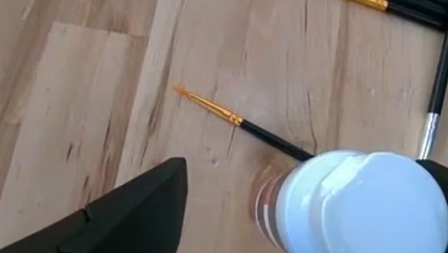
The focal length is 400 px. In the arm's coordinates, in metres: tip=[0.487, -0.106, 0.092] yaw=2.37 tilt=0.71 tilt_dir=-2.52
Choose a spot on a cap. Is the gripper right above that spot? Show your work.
Cap: at (409, 222)
Going straight down, the gripper lands at: (300, 184)
Offset right in the picture ≈ 0.014 m
Offset up in the picture ≈ -0.013 m
Picture right, in the arm's axes = (cos(yaw), sin(yaw)) = (cos(2.37), sin(2.37)) = (-0.717, 0.697)
Picture up, in the arm's axes = (-sin(yaw), cos(yaw)) = (-0.697, -0.717)
Move = offset right × picture right + offset up × picture up = 0.014 × (-0.717, 0.697) + (-0.013) × (-0.697, -0.717) = (-0.001, 0.019) m
Goal = tip + move = (0.487, -0.106) + (-0.001, 0.019) = (0.486, -0.087) m
Distance to move = √((-0.001)² + 0.019²) = 0.019 m
Lined up (within 0.02 m)? 0.019 < 0.02, so yes
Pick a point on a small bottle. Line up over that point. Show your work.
Small bottle: at (366, 215)
Going straight down, the gripper lands at: (300, 184)
Offset right in the picture ≈ 0.005 m
Offset up in the picture ≈ -0.012 m
Picture right, in the arm's axes = (cos(yaw), sin(yaw)) = (cos(2.37), sin(2.37)) = (-0.717, 0.697)
Picture up, in the arm's axes = (-sin(yaw), cos(yaw)) = (-0.697, -0.717)
Move = offset right × picture right + offset up × picture up = 0.005 × (-0.717, 0.697) + (-0.012) × (-0.697, -0.717) = (0.005, 0.012) m
Goal = tip + move = (0.487, -0.106) + (0.005, 0.012) = (0.492, -0.094) m
Distance to move = √(0.005² + 0.012²) = 0.013 m
Lined up before moving (within 0.02 m)? 0.013 < 0.02, so yes
